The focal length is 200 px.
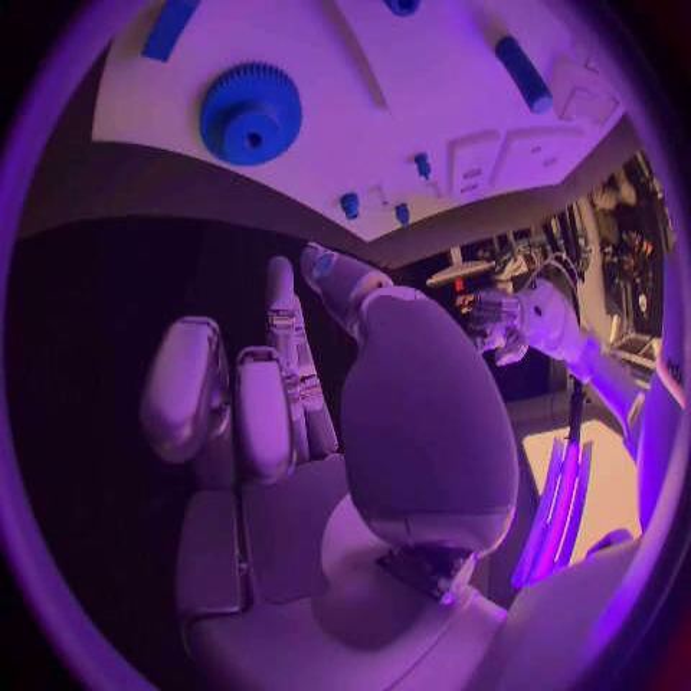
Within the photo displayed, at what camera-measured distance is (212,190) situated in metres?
0.131

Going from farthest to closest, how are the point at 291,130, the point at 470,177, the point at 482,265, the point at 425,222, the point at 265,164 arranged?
1. the point at 482,265
2. the point at 425,222
3. the point at 470,177
4. the point at 265,164
5. the point at 291,130

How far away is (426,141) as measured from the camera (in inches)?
5.01

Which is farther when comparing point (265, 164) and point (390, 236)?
point (390, 236)

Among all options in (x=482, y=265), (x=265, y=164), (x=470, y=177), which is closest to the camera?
(x=265, y=164)

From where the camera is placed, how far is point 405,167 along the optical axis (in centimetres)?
16.3

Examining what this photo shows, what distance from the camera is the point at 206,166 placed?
0.339ft

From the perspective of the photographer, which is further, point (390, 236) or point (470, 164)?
point (390, 236)

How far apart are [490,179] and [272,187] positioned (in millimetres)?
268

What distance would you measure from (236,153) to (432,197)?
0.256 meters

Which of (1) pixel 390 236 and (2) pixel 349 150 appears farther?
(1) pixel 390 236

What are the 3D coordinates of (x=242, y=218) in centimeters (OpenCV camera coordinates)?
(-11.3, -11.7, 19.0)

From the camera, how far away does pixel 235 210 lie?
173 mm

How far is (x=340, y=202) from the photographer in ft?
0.686

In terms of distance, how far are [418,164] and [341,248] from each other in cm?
24.6

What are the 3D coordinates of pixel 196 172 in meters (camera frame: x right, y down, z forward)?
(-0.111, -0.107, 0.103)

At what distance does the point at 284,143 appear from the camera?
0.301ft

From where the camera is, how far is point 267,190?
162mm

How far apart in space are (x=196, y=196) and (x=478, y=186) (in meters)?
0.334

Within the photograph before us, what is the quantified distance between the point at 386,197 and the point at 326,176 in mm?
97

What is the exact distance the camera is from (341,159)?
141mm

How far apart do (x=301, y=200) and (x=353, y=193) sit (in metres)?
0.059

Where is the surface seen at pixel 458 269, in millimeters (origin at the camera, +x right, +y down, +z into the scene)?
(944, -478, 1335)
